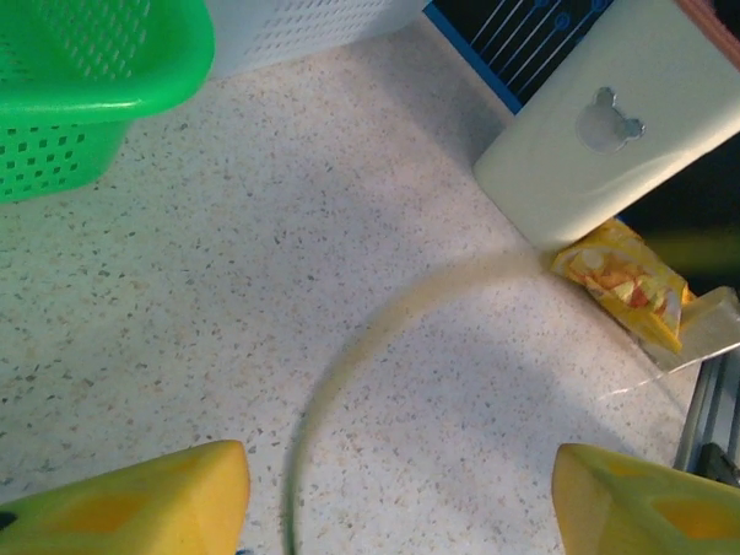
Once the photo is flipped top to bottom, which side of the frame holds the green basket at (x=88, y=66), right or left?

left

Sorting detections by x descending, would the green basket at (x=88, y=66) come after or before an object sitting exactly at the image centre?

after

